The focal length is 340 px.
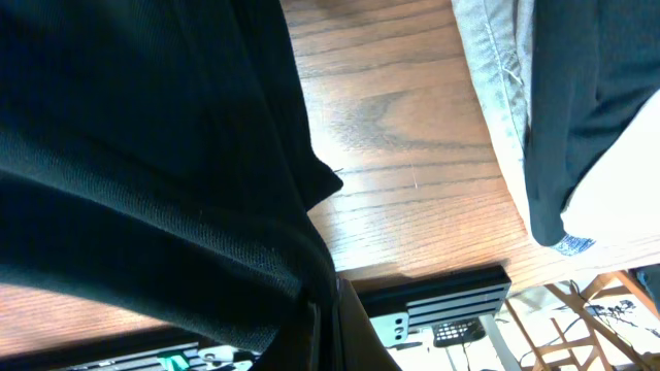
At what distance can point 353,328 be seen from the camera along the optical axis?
0.066m

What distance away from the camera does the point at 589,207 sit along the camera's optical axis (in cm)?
22.1

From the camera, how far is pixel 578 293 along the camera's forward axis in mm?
1678

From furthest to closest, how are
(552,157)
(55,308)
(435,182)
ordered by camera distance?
1. (55,308)
2. (435,182)
3. (552,157)

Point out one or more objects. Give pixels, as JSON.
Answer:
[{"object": "black fabric", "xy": [156, 155]}]

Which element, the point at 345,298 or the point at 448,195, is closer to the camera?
the point at 345,298

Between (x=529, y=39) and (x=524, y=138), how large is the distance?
2.65 inches

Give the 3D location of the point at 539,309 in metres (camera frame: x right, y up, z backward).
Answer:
(1.192, -0.704, -1.855)

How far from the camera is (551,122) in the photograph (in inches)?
6.96

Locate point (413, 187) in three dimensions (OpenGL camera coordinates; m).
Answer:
(0.062, -0.002, -0.241)

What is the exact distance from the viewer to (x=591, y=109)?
0.182 meters

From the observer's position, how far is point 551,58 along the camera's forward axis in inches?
6.09

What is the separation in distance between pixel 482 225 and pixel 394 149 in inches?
4.82

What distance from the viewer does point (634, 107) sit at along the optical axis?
18.0 cm

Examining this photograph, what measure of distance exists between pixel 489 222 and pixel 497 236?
0.084 feet

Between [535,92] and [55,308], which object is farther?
[55,308]

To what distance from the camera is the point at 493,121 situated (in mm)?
201

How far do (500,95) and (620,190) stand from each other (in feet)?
0.342
